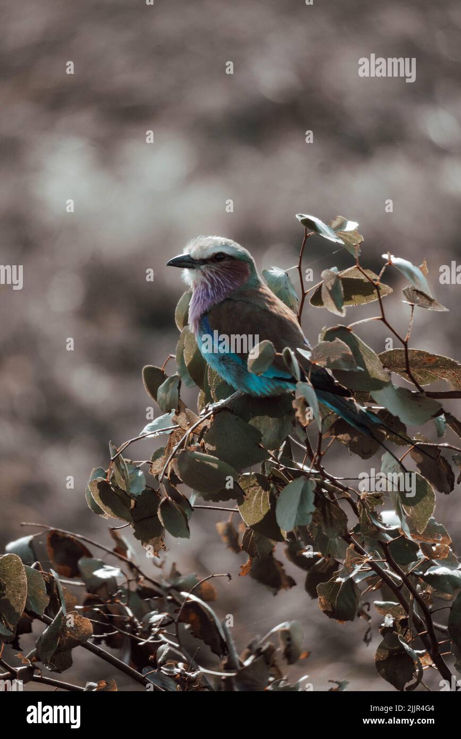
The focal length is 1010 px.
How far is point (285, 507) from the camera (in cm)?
68.7
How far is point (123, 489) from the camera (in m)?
0.754
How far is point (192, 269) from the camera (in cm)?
95.5
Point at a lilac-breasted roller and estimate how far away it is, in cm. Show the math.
Location: (258, 317)
Opposite edges: (184, 252), (371, 435)
Apparent span = sqrt((371 - 184)^2 + (435 - 252)^2) = 262 px
Real span ≈ 22.5 cm
Distance from the camera = focal length * real span / apparent span = 1010 * 22.5 / 262 = 86.7 cm
